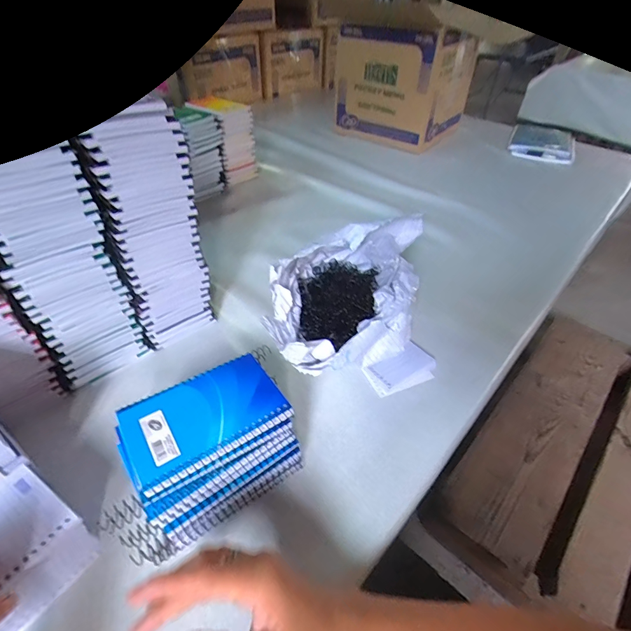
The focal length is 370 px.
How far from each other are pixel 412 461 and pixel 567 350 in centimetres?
120.6

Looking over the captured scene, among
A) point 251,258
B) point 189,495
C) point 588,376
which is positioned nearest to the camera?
point 189,495

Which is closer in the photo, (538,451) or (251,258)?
(251,258)

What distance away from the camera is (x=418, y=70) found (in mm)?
928

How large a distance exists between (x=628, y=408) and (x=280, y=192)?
4.091ft

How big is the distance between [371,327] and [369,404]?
3.67 inches

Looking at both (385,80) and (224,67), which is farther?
(224,67)

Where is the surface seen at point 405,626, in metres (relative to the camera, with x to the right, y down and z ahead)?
(0.061, 0.211, 0.251)

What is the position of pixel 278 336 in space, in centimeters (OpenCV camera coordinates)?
(-4.2, 2.4, 42.2)

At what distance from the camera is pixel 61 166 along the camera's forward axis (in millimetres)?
325

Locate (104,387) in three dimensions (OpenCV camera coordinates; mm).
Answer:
(-257, 88, 451)

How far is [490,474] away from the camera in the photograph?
101.5 centimetres

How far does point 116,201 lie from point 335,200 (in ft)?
1.796

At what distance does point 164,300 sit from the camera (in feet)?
1.521

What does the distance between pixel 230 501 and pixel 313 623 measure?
120 millimetres

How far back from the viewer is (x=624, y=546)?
88.6 centimetres

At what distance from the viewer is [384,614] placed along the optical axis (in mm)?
255

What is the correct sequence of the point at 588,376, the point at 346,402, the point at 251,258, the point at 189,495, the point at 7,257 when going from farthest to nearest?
1. the point at 588,376
2. the point at 251,258
3. the point at 346,402
4. the point at 7,257
5. the point at 189,495

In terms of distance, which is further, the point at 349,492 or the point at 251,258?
the point at 251,258

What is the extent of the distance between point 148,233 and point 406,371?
13.58 inches

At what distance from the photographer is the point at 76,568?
30.8 cm

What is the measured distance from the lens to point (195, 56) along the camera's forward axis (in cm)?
119.8

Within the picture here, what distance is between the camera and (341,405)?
0.432 meters
